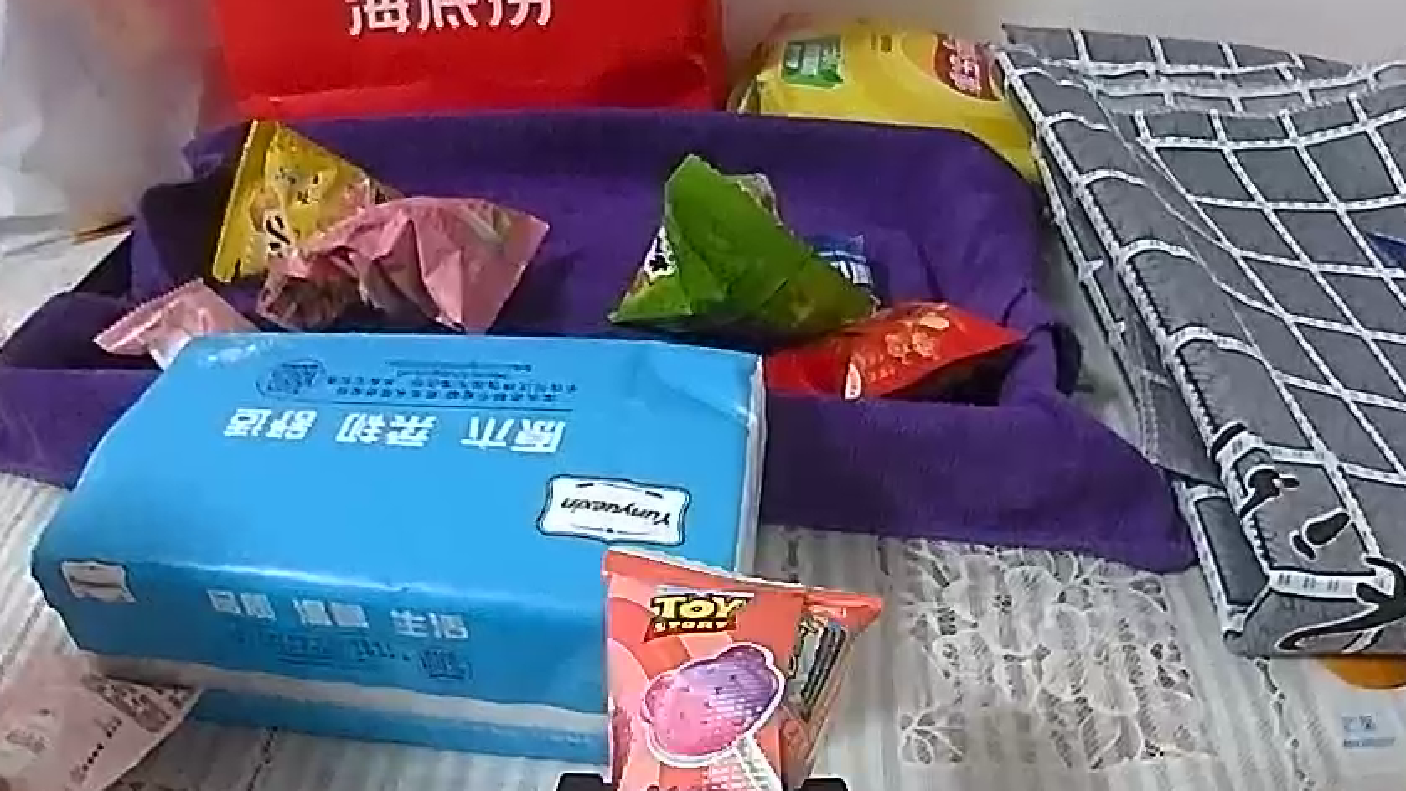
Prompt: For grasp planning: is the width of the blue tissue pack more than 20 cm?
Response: nope

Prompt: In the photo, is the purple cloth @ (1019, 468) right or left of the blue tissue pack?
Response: right

